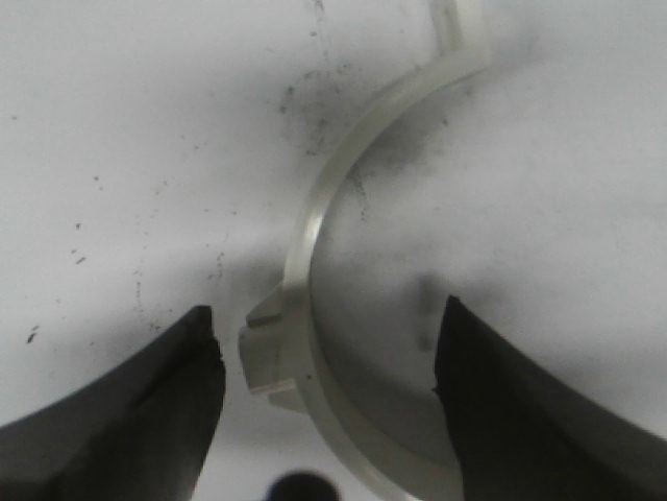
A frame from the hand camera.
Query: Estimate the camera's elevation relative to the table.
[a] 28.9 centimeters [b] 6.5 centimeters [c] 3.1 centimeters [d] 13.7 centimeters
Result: d
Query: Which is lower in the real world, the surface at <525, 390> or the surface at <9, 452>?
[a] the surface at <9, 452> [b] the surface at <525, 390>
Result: b
